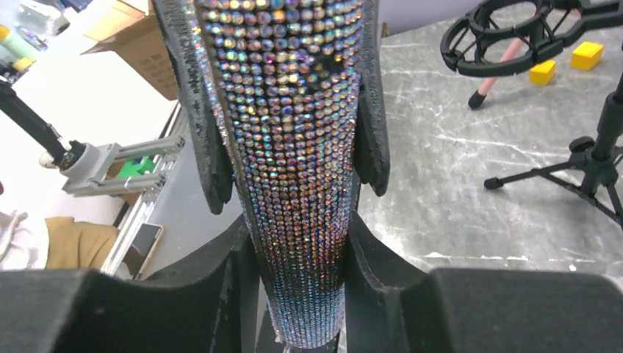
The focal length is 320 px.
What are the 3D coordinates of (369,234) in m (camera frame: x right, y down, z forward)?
(0.017, 0.020, 0.106)

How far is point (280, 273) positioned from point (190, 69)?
6.7 cm

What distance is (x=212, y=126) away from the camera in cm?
8.4

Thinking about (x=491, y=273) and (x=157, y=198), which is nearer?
(x=491, y=273)

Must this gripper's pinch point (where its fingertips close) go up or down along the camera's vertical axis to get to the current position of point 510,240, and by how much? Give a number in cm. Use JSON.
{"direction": "down", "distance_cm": 6.0}

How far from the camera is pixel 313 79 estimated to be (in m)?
0.064

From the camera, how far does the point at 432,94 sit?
0.558 metres

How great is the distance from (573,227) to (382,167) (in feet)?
1.267

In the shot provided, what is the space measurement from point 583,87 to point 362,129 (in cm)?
52.1

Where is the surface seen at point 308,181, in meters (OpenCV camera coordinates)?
(-0.002, 0.002, 0.080)

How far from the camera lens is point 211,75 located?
0.218 ft

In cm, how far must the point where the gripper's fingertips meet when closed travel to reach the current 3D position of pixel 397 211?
34.0

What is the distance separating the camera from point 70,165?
86.2 centimetres

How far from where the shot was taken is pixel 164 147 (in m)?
0.838

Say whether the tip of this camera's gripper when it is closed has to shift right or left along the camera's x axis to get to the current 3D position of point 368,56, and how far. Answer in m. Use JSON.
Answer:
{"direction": "right", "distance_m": 0.018}

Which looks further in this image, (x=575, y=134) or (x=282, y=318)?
(x=575, y=134)

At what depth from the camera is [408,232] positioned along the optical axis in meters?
0.439

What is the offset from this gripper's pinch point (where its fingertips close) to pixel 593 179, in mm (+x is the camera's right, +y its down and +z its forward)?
(290, -15, 175)

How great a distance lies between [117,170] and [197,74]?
994mm

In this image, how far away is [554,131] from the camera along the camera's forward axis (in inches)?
16.80

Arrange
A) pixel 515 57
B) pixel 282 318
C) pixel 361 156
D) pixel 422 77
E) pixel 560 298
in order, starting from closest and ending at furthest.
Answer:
pixel 560 298, pixel 361 156, pixel 282 318, pixel 515 57, pixel 422 77

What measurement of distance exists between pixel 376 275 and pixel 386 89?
587mm

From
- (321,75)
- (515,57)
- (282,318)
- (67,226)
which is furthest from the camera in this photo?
(67,226)

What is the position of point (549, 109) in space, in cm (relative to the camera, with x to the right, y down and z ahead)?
(32.9, -9.2, 44.6)

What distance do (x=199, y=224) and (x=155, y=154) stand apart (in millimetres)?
351

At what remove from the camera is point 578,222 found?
1.172 feet

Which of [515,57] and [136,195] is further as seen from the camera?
[136,195]
